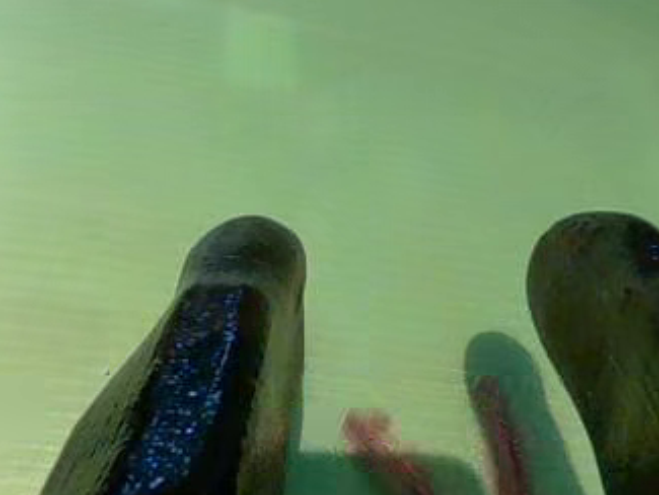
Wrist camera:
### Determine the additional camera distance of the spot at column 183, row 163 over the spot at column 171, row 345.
83 mm.

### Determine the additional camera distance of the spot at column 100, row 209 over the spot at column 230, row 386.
77 mm.

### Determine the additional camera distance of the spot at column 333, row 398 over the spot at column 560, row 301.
31 mm.

